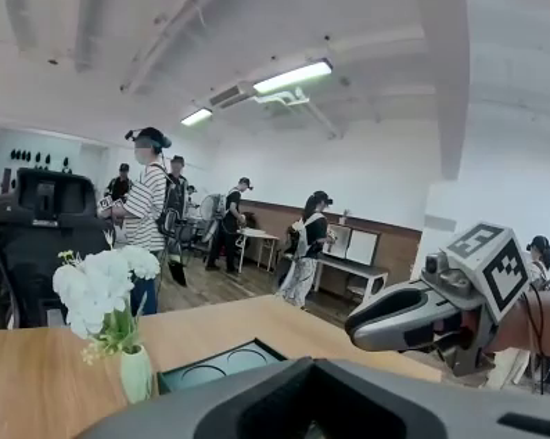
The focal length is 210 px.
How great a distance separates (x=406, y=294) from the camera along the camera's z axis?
19.9cm

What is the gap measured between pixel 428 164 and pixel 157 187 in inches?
126.38

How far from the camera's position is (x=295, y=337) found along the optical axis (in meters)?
0.622

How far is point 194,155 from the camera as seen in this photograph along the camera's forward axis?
218.26 inches

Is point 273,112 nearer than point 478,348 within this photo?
No

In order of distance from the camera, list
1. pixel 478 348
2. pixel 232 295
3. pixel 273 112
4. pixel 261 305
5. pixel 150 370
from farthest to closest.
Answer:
pixel 273 112, pixel 232 295, pixel 261 305, pixel 150 370, pixel 478 348

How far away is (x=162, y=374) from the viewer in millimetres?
288

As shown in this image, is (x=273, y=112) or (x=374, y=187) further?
(x=273, y=112)

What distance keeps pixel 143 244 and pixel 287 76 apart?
2.405 meters

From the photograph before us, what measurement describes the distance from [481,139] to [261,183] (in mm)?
4014

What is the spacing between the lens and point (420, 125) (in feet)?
8.650

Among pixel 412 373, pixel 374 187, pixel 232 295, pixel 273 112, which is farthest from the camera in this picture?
pixel 273 112

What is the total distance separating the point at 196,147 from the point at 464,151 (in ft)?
18.971

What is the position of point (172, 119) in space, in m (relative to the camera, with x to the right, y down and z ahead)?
(-2.591, -2.546, 5.015)

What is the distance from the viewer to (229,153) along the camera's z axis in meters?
5.609

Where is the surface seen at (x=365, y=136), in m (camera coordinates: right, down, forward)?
(1.441, -1.424, 3.227)

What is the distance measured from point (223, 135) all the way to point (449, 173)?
5502 mm

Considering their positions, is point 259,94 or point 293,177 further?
point 293,177

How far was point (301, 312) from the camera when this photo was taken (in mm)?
831

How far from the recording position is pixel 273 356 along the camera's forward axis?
15.76 inches

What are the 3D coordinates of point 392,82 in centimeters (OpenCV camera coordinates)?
(144.7, -186.5, 229.7)

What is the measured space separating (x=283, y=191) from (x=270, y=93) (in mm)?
1839

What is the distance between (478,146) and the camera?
6.485 feet
